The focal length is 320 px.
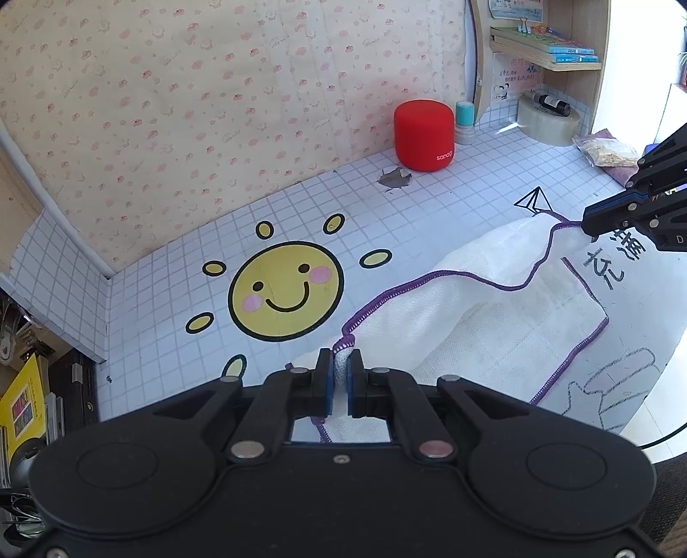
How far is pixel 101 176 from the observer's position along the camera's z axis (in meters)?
0.271

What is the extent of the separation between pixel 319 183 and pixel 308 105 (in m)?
0.106

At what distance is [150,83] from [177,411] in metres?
0.315

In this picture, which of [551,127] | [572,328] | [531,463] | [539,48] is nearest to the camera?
[531,463]

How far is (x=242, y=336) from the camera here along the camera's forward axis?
0.283m

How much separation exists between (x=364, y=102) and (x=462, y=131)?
15.2cm

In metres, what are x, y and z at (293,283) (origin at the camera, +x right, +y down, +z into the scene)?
(-0.047, 0.003, 0.311)

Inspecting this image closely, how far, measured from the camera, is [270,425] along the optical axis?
0.226 ft

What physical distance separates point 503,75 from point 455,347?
1.411 feet

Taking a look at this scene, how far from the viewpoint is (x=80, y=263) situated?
30.2 centimetres

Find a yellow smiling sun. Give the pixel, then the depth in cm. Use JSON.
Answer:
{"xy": [286, 290], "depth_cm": 30.7}

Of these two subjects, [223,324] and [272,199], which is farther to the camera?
[272,199]

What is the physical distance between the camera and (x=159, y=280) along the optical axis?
345 millimetres

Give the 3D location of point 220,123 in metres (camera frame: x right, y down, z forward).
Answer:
(-0.135, -0.175, 0.307)

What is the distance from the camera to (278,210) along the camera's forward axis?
1.263ft

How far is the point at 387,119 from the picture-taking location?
1.302 ft

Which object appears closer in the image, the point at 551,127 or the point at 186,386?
the point at 186,386

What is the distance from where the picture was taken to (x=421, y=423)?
69 millimetres

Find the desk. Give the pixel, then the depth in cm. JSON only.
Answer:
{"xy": [180, 309], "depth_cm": 31.3}
